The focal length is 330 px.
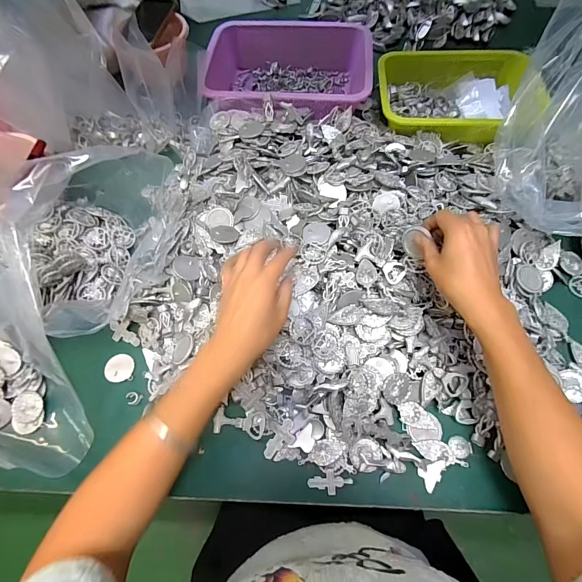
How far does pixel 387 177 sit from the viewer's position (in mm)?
469

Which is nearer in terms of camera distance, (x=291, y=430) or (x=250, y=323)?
(x=250, y=323)

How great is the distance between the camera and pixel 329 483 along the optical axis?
0.370m

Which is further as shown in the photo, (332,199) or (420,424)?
(332,199)

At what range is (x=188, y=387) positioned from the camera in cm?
30.5

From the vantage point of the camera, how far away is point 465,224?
0.325 meters

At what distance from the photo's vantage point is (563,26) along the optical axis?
368 millimetres

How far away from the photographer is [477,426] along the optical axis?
390mm

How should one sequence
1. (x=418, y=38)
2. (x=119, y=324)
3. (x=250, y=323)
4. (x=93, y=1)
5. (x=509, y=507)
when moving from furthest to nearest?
1. (x=418, y=38)
2. (x=93, y=1)
3. (x=119, y=324)
4. (x=509, y=507)
5. (x=250, y=323)

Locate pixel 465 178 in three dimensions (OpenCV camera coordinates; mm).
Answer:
(247, -160, 471)

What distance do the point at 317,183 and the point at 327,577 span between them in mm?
435

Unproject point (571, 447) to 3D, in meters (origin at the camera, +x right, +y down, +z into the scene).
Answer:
(0.230, 0.128, 0.273)

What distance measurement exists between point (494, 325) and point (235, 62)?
70.3 centimetres

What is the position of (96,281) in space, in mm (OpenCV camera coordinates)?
(-271, -13, 464)

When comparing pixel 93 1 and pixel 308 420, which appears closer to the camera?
pixel 308 420

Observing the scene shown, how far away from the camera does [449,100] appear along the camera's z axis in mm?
597

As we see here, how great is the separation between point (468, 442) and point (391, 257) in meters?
0.236

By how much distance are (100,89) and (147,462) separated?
2.011ft

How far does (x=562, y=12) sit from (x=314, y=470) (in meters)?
0.564

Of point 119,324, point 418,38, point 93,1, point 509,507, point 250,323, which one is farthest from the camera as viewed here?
point 418,38

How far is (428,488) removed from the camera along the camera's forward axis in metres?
0.367

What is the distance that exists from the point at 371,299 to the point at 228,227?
21.3cm

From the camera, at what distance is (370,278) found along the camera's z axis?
420mm
